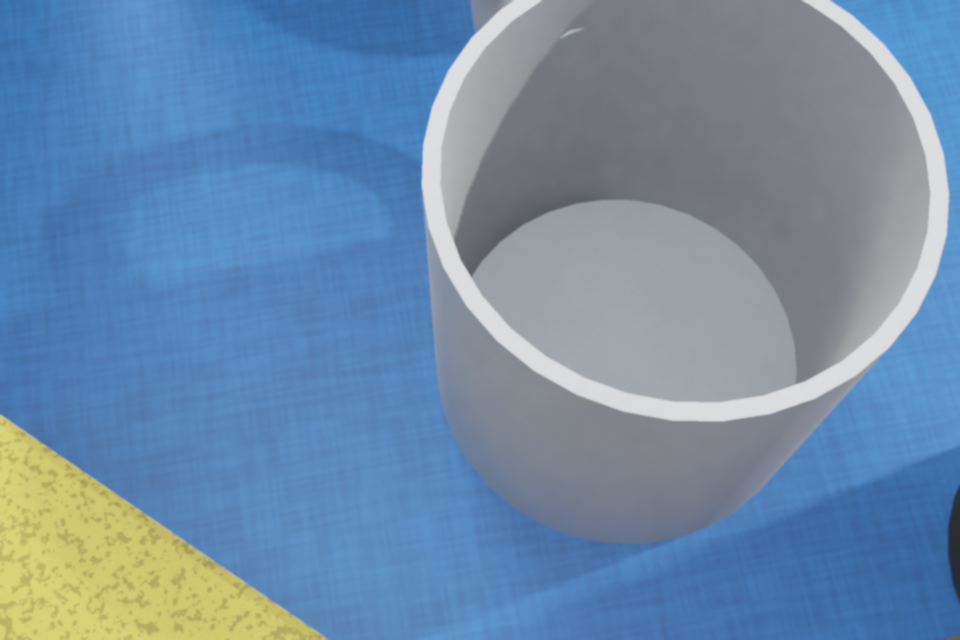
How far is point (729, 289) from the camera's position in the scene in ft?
0.984

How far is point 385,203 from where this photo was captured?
1.024ft

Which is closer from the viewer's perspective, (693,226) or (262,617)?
(262,617)

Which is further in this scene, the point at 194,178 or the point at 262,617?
the point at 194,178

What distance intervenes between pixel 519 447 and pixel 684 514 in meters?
0.042

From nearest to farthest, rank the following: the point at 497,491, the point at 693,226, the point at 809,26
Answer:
the point at 809,26
the point at 497,491
the point at 693,226

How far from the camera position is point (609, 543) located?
0.923 ft

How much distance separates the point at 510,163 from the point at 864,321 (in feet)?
0.269

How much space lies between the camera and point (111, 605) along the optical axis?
237 mm

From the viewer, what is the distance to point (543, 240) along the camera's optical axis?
0.304m

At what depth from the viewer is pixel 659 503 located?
0.802 feet

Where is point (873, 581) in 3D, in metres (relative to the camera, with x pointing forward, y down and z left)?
(0.279, 0.058, -0.088)

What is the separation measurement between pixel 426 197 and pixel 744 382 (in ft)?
0.380

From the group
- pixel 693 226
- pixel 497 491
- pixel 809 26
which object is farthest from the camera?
pixel 693 226

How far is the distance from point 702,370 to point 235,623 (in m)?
0.122

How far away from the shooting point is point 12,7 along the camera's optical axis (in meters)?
0.333

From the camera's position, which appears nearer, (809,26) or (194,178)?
(809,26)

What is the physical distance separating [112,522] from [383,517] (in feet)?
0.211

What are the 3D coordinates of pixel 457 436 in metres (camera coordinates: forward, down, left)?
(0.284, 0.026, 0.005)

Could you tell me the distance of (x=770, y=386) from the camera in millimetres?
291

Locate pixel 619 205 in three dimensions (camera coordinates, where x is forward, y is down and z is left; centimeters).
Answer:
(30.8, -2.8, -3.4)

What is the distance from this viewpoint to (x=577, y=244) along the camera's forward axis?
0.304 metres

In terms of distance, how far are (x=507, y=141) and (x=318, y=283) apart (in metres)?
0.070
